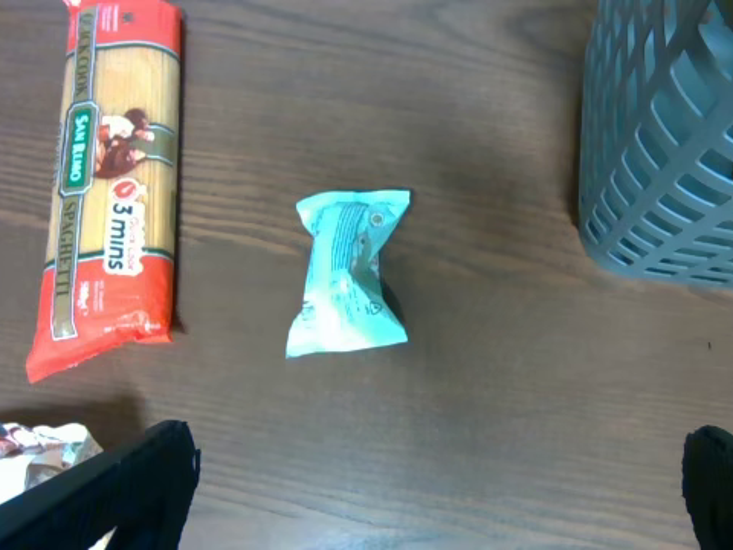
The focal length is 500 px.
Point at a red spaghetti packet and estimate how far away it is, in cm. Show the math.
Pixel: (107, 281)
Endpoints: (52, 186), (175, 200)
Span in the image = √((175 - 52)² + (200 - 186)²) = 124 px
Actual span ≈ 8.6 cm
Distance = focal length · actual span / span in the image = 500 · 8.6 / 124 = 34.7 cm
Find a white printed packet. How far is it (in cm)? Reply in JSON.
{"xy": [344, 321], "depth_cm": 32.4}
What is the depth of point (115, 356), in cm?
34.6
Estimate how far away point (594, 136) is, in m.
0.34
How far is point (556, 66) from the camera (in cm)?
45.0
